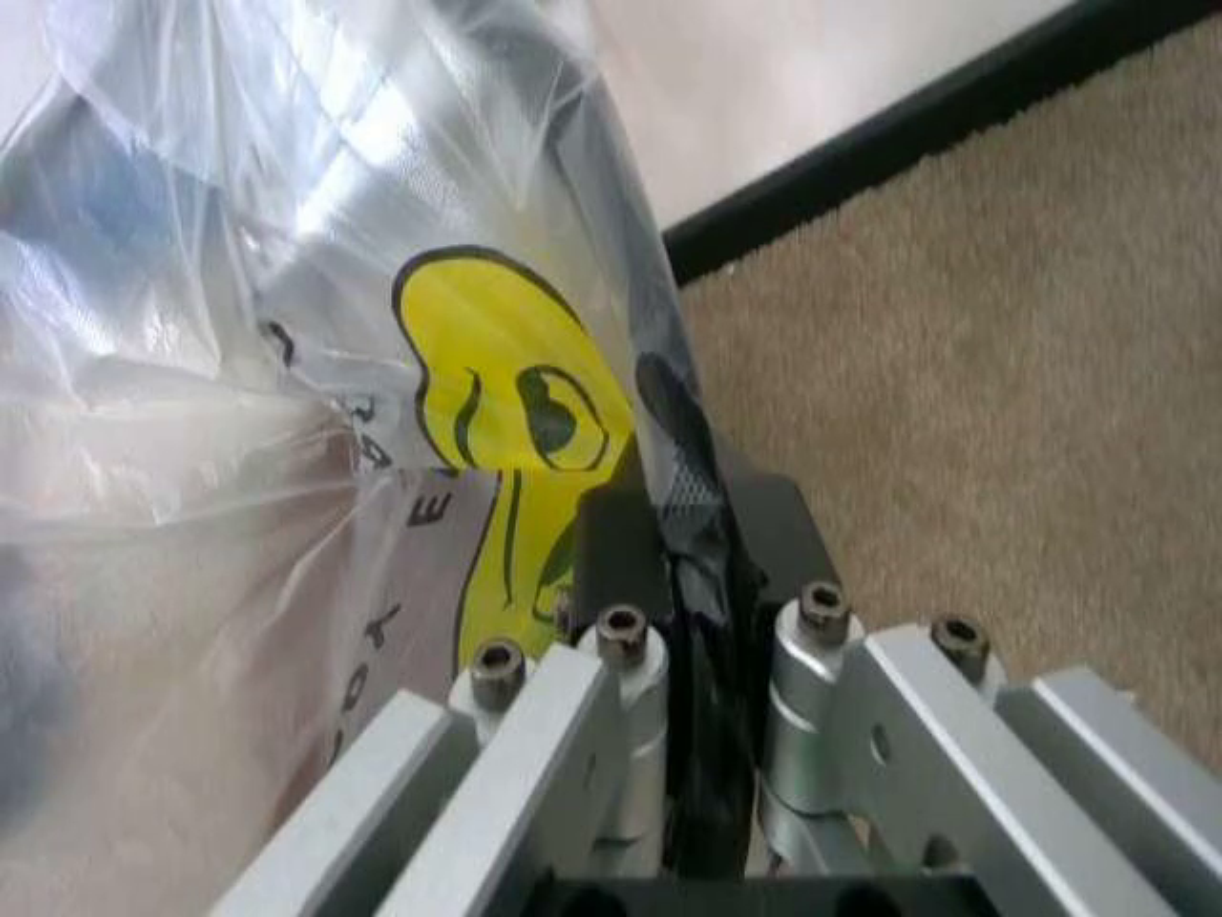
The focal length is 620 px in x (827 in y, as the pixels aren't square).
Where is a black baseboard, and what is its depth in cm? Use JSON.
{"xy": [1089, 37], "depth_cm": 39.5}
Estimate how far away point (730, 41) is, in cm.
37.9
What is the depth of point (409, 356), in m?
0.135
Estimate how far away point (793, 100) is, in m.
0.413
